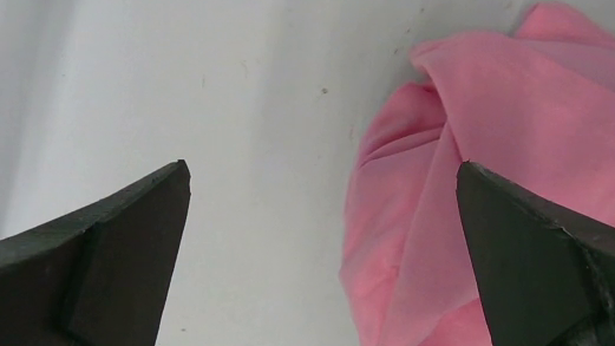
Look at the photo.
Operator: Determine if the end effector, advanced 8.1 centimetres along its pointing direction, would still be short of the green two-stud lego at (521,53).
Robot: I can't spot any green two-stud lego.
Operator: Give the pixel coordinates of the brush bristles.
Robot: I don't see the brush bristles anywhere in the frame.
